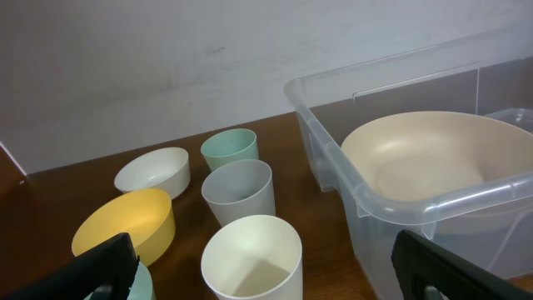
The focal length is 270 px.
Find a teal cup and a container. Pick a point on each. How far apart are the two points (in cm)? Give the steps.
Teal cup: at (230, 146), depth: about 39.9 cm
Container: at (467, 75), depth: about 39.3 cm
Gap across the image: about 36.4 cm
Depth gap = 39.9 - 39.3 = 0.6 cm
Straight-line distance = sqrt(gap across the image^2 + depth gap^2) = sqrt(36.4^2 + 0.6^2) = 36.4 cm
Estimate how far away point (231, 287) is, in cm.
23.5
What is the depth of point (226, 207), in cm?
26.1
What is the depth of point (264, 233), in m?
0.239
